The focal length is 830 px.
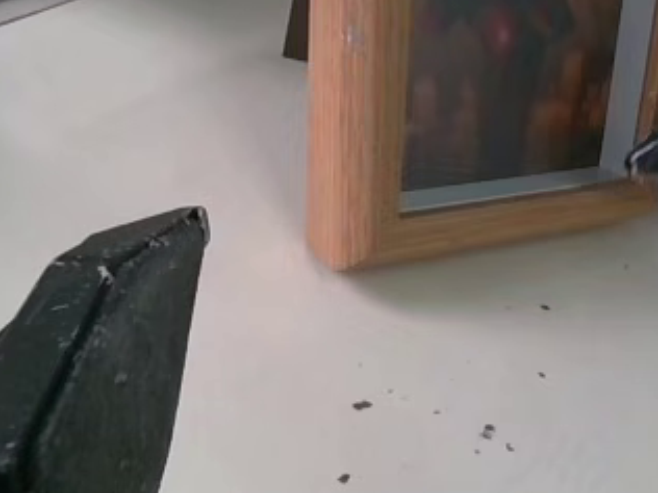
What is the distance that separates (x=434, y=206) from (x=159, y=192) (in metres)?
0.08

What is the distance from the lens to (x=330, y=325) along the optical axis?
0.731ft

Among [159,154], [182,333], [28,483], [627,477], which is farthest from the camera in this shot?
[159,154]

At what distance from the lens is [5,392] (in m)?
0.07

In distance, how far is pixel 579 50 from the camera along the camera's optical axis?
0.798 ft

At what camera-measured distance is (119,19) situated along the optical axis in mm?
297

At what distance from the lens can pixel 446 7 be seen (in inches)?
8.74

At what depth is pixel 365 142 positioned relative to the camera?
0.21 metres

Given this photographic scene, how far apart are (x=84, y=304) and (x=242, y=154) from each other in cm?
18.8

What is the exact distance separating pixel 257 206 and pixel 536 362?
0.09 metres

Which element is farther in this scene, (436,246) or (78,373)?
(436,246)

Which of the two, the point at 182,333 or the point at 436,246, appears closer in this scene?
the point at 182,333

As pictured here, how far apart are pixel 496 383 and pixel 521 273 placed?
0.04 m

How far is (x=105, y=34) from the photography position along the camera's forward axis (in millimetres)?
290

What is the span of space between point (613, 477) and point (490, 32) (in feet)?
0.41

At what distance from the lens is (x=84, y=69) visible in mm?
276

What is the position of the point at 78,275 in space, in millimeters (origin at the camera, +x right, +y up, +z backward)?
(-23, -3, -80)

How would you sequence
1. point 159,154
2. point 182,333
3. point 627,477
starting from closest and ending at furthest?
point 182,333, point 627,477, point 159,154

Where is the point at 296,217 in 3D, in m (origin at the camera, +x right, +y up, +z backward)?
(-0.009, 0.009, -0.247)

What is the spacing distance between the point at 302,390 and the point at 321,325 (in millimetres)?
21

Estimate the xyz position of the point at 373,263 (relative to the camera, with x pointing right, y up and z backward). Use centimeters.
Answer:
(1.3, -0.4, -23.2)

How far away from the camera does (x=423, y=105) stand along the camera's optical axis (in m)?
0.23

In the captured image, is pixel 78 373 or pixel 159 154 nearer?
pixel 78 373
